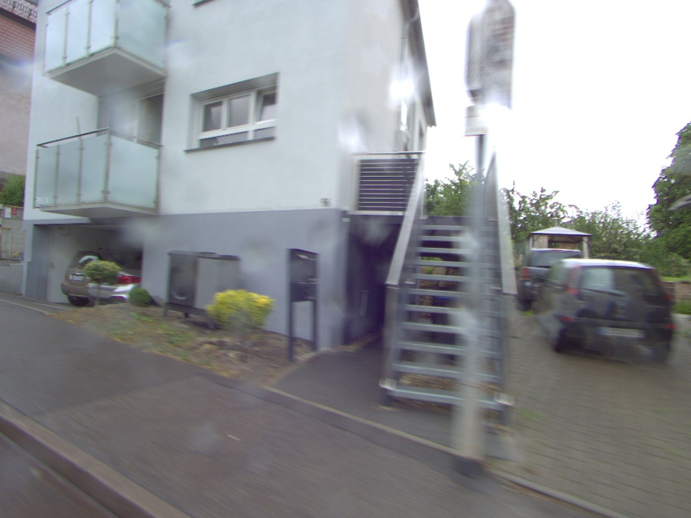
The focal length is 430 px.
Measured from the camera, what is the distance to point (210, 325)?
7.16 meters

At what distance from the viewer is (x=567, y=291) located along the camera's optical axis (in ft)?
21.3

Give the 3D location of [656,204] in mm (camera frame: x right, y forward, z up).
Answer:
(25214, 34284, 4208)

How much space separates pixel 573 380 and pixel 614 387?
46 centimetres

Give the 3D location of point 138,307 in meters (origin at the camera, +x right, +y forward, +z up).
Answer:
(-3.93, 8.15, -0.89)

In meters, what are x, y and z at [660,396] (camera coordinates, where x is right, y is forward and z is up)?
(3.66, 4.85, -1.54)

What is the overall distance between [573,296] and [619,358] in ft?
3.97

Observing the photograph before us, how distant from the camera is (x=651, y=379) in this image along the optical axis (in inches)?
214

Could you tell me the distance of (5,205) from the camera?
47.9 feet

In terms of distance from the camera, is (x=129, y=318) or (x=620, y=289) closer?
(x=620, y=289)

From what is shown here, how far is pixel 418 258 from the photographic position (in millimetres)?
5714

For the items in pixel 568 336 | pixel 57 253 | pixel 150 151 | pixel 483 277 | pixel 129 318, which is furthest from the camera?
pixel 57 253

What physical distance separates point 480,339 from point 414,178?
4303mm

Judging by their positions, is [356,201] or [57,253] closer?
[356,201]

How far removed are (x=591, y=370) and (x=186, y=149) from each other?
7830mm

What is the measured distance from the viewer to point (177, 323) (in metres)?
7.19

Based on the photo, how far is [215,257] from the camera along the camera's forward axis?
305 inches

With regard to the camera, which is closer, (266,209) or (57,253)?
(266,209)

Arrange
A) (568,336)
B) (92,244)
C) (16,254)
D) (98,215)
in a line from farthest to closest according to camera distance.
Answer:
(16,254) → (92,244) → (98,215) → (568,336)

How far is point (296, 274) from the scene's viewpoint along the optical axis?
211 inches

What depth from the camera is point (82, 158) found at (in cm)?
824

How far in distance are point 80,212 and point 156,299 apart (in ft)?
7.76

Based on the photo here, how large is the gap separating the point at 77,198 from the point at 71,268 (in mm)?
4057
